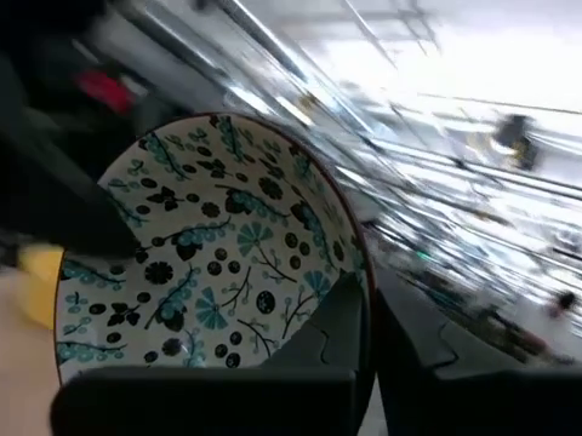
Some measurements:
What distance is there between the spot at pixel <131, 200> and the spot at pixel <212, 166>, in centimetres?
roughly 3.4 centimetres
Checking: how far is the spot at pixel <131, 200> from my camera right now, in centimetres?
roughly 15.1 centimetres
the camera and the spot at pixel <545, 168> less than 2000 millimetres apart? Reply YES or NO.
NO
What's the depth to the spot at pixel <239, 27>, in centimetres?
roughly 453.7 centimetres
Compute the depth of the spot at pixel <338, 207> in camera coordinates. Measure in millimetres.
roughly 109 millimetres
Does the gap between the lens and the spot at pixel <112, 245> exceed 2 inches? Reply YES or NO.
YES
